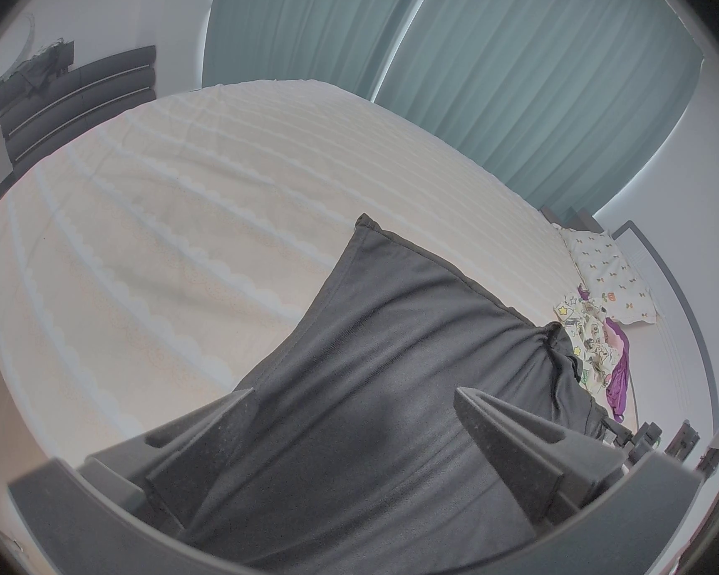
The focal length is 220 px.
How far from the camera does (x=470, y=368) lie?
0.738ft

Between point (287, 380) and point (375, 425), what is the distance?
81 mm

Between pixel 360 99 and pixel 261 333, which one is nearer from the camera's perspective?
pixel 261 333

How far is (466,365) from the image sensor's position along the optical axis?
0.226 m

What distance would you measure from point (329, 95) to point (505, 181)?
49.63 inches

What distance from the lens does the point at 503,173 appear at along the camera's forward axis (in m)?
1.209

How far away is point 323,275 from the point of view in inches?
8.82

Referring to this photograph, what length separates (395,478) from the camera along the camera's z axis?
5.42 inches

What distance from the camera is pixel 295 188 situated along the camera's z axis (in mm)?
285

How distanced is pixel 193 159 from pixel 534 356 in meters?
0.617

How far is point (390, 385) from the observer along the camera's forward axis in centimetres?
18.3

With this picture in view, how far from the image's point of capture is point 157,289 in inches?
5.72

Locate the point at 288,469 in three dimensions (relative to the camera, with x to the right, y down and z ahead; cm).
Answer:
(-4.9, 12.7, 11.8)

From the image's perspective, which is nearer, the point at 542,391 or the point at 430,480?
the point at 430,480

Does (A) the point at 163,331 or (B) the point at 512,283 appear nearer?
(A) the point at 163,331

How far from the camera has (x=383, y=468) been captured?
0.140 meters

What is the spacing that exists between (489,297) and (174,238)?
0.421 metres

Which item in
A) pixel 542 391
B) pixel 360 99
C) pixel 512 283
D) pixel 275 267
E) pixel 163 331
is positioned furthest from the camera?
pixel 360 99

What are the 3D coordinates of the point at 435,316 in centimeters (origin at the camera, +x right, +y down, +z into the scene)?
(8.9, 3.4, 24.4)

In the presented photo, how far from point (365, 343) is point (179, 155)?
383mm

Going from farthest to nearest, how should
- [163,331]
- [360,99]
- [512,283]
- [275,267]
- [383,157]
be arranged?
[360,99] → [383,157] → [512,283] → [275,267] → [163,331]

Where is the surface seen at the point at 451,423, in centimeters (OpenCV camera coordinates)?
(9.1, 13.3, 18.1)

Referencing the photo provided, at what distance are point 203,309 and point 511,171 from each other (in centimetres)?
174.6
